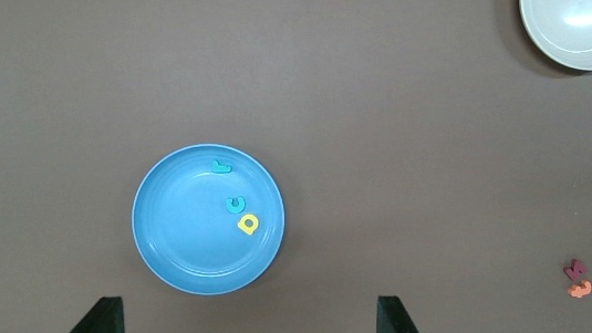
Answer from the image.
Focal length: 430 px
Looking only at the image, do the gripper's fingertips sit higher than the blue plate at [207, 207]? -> no
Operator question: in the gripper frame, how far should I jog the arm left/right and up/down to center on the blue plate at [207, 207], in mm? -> 86 to the left, 60 down
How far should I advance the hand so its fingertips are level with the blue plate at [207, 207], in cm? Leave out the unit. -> 40.7
